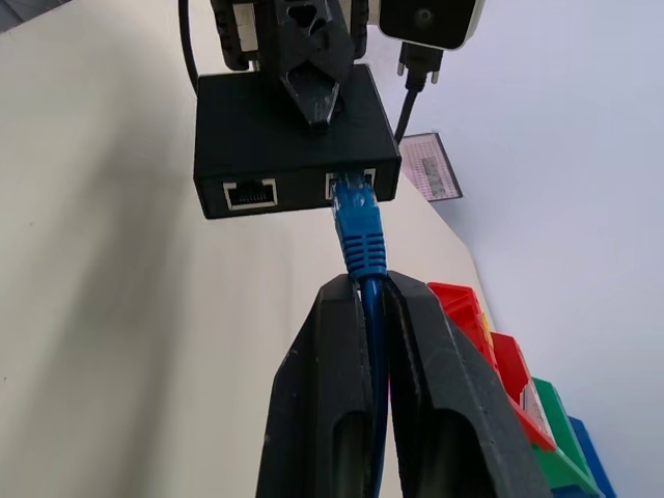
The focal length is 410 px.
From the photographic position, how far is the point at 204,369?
0.669 feet

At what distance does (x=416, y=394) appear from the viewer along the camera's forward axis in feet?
0.20

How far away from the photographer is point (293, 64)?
0.11m

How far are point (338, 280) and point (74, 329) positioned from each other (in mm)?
129

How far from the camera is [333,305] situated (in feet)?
0.25

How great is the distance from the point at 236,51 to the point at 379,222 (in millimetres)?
103

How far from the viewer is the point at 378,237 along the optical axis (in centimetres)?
10.0

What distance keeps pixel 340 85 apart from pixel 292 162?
0.03 meters

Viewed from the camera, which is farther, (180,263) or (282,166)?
(180,263)

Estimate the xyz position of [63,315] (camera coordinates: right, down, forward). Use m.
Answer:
(-0.106, 0.027, 0.163)

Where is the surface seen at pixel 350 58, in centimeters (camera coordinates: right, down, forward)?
(0.6, -5.3, 11.4)

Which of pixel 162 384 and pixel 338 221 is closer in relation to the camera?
pixel 338 221

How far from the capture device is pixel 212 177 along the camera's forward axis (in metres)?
0.11

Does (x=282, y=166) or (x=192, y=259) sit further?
(x=192, y=259)

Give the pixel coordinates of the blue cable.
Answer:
[361, 233]

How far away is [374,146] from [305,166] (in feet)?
0.07

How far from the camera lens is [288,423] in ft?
0.20

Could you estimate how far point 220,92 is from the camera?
0.12 m
